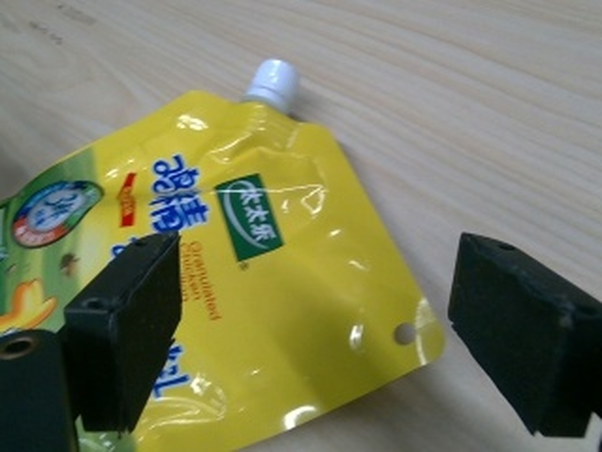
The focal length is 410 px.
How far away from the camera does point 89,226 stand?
160 millimetres

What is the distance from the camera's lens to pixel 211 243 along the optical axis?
153mm

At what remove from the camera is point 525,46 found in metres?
0.194

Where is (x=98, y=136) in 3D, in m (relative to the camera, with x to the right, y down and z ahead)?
(-0.113, -0.050, 0.222)

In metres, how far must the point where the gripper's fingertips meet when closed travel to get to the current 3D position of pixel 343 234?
0.045

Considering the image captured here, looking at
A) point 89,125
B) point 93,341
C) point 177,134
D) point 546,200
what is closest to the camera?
point 93,341

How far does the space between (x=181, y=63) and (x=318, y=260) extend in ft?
0.524

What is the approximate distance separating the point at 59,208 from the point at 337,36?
0.165 m

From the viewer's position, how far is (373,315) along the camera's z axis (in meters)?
0.142

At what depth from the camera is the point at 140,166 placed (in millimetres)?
180

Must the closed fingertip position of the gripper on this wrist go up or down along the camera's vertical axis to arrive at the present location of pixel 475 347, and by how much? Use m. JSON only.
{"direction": "down", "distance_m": 0.018}

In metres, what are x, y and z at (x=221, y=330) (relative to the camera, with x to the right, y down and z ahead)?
(-0.028, 0.037, 0.142)

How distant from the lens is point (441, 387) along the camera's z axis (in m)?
0.134

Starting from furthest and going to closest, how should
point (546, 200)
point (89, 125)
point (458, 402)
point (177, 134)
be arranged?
point (89, 125)
point (177, 134)
point (546, 200)
point (458, 402)

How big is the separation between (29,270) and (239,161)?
9.5cm

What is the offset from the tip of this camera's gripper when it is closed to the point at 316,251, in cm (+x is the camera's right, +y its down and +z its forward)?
(0.4, 0.1, 4.0)

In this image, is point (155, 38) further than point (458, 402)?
Yes

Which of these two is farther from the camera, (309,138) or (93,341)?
(309,138)

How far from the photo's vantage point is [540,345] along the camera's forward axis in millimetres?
72

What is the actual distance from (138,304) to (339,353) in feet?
0.276

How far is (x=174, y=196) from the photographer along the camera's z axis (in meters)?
0.164

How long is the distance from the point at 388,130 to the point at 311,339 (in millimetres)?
100

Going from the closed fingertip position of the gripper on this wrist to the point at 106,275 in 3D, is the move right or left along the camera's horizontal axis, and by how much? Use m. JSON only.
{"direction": "left", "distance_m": 0.038}

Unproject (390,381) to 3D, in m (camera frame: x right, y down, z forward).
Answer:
(0.029, 0.051, 0.136)

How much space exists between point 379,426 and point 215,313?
0.066 m

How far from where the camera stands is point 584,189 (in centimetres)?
15.7

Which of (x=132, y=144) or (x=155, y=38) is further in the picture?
(x=155, y=38)
